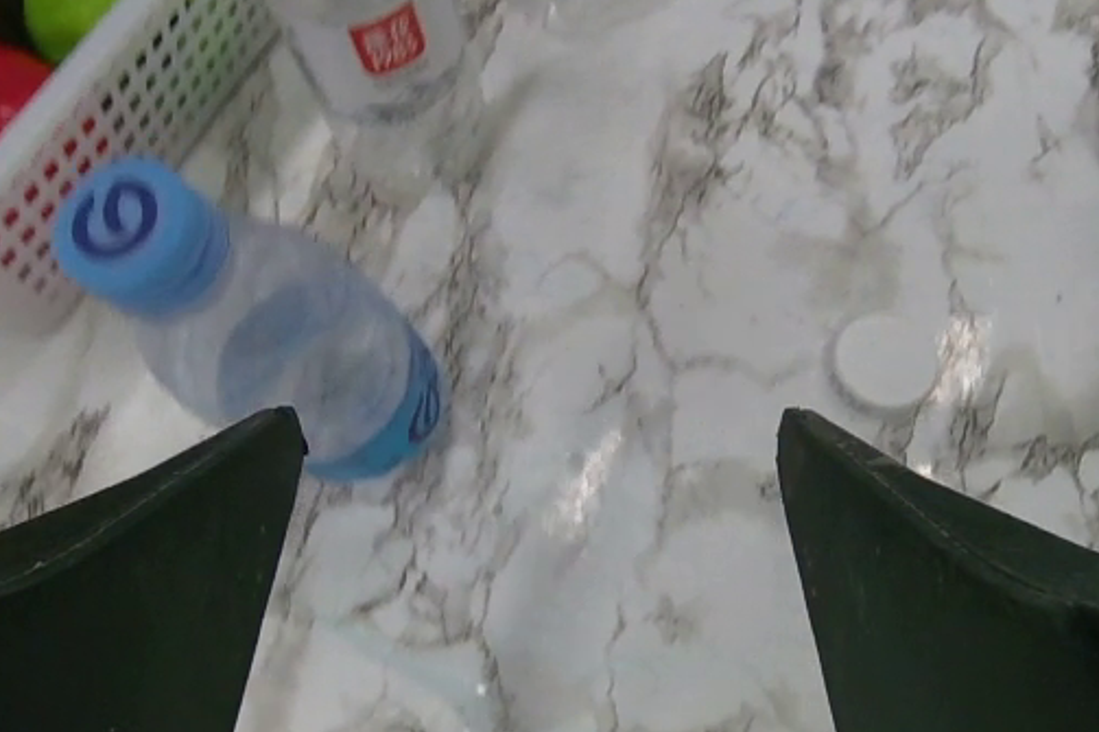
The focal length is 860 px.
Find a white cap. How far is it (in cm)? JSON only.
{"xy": [883, 355], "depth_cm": 32.5}
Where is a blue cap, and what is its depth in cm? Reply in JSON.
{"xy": [140, 237], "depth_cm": 17.8}
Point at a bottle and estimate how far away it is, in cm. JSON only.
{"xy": [252, 317], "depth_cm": 20.7}
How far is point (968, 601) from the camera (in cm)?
8.0
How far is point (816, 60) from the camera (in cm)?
39.5
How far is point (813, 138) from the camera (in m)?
0.38
